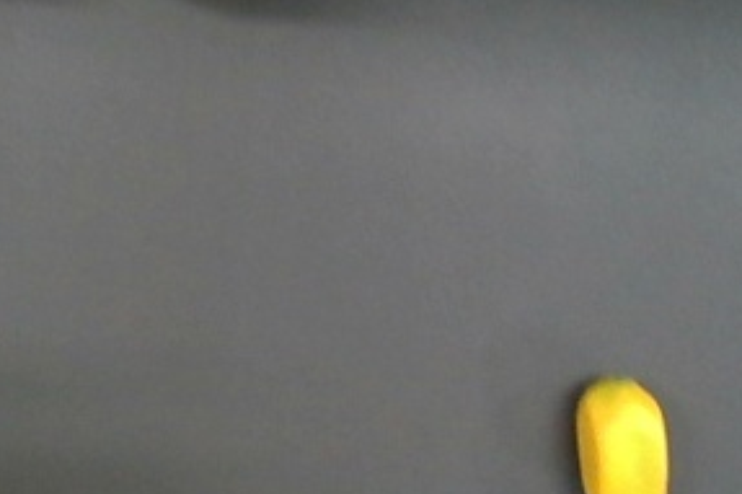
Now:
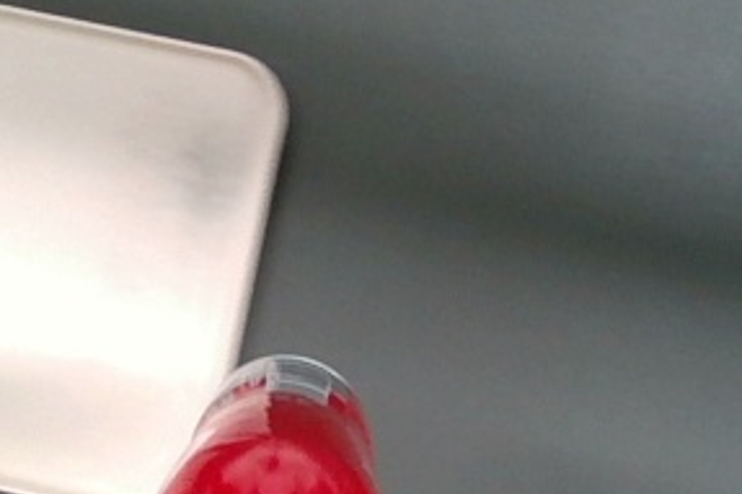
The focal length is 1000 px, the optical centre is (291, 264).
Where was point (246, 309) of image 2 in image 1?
out of view
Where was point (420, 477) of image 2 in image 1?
[158, 157]
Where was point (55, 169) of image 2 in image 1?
out of view
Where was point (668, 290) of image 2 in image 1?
out of view
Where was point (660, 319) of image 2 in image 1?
out of view
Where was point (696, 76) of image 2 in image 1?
out of view
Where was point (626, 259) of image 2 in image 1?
out of view
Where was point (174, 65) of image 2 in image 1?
out of view
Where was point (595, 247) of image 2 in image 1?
out of view
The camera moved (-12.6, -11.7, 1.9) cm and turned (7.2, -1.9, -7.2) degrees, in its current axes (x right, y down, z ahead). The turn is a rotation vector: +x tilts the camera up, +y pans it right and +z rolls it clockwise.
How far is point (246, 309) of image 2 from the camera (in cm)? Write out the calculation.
Match in image 1: out of view, so can't triangulate
Estimated depth ≈ 56.2 cm
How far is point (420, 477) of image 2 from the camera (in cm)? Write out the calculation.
Match in image 1: (158, 157)
Lens distortion: small
With the camera's turn undone = (158, 157) rotated by (-7.2, 1.9, 7.2) degrees = (199, 269)
Disparity in x = 199 − 420 = -221 px
Pixels from centre = 199 − 291 = -92 px
Depth = (focal length × move right − pixels from centre × move ahead) ÷ disparity = (1000 × (-12.6) − (-92) × 1.9) ÷ (-221) = (-12600 − (-174.8)) ÷ (-221) = -12425.2 ÷ (-221) = 56.2 cm
